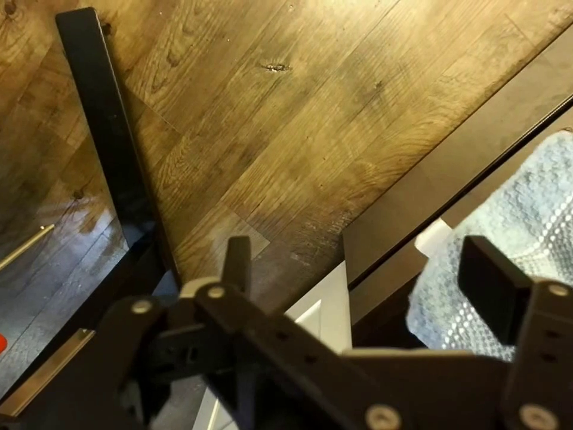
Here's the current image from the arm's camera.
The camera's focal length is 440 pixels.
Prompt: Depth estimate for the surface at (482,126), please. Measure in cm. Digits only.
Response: 74.1

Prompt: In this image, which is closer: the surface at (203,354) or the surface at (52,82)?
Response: surface at (203,354)

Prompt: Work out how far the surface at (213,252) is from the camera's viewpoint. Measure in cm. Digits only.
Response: 99.7

